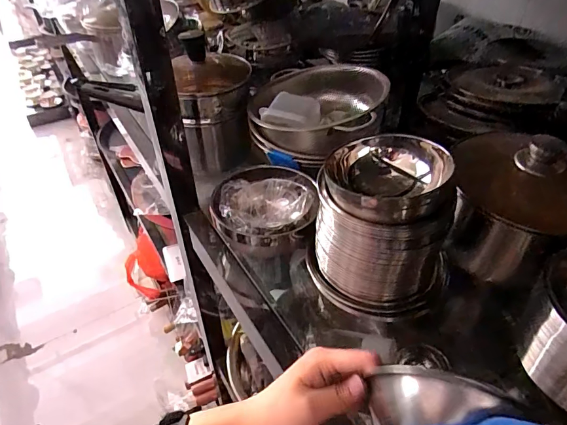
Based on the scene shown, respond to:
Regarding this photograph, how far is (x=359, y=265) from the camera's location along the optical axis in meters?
0.424

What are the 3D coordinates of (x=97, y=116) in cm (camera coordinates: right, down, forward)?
(-73.8, -38.3, 157.4)

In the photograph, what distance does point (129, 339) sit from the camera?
1633 millimetres

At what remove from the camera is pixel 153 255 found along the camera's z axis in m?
1.615

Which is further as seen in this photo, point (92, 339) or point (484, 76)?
point (92, 339)

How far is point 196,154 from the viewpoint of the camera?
0.666 meters

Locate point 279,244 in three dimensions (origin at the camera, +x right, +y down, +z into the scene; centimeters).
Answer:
(-0.6, 4.3, 52.7)

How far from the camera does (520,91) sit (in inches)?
26.31

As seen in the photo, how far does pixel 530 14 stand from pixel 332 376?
1137mm

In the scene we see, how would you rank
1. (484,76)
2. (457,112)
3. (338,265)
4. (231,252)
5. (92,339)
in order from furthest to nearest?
1. (92,339)
2. (484,76)
3. (457,112)
4. (231,252)
5. (338,265)

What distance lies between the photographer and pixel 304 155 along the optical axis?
0.585 metres

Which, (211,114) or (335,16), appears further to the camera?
(335,16)

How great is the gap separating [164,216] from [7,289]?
4.975 ft

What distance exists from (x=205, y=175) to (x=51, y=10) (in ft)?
2.854

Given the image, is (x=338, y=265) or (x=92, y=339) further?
(x=92, y=339)

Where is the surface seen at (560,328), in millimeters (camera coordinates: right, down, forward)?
(257, 108, 369)

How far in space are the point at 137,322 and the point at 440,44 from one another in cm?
147.4

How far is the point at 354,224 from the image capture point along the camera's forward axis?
398 mm

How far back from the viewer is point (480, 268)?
533 mm

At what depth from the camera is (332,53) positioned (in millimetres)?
890

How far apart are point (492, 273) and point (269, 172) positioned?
335 mm

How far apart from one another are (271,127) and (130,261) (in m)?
1.287

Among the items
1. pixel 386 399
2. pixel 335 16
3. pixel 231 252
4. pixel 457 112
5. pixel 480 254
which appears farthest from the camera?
pixel 335 16
